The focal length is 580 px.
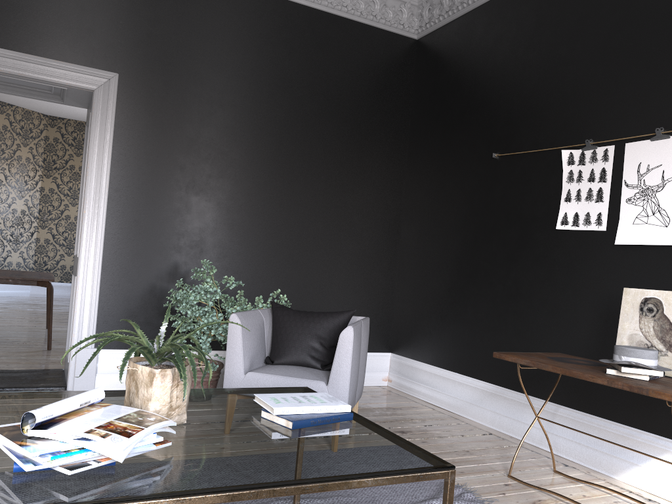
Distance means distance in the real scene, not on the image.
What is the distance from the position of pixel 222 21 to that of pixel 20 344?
13.7 feet

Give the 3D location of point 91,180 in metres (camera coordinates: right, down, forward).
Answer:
(-1.92, -0.65, 4.58)

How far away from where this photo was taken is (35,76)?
439 cm

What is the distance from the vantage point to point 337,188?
557 centimetres

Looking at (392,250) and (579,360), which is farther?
(392,250)

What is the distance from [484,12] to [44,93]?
382 centimetres

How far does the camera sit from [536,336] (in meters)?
4.21

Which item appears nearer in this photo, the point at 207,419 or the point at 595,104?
the point at 207,419

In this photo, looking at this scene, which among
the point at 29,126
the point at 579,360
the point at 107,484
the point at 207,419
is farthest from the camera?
the point at 29,126

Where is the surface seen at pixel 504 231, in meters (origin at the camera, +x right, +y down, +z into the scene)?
(1.33, -0.25, 4.59)

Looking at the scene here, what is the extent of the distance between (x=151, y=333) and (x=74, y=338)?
0.59m

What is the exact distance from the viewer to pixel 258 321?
382 cm

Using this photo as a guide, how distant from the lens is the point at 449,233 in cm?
520

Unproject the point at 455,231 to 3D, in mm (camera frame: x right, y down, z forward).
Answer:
(1056, -285, 5131)

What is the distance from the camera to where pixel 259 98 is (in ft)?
17.0

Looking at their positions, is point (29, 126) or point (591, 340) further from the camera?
point (29, 126)

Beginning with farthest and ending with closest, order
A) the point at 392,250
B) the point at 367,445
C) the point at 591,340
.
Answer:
the point at 392,250
the point at 591,340
the point at 367,445

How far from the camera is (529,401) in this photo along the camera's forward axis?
11.3 ft

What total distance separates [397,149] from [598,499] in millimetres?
3719

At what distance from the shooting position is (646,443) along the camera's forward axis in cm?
338

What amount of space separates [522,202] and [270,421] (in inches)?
121

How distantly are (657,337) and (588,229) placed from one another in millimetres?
1020

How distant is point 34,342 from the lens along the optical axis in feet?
21.9
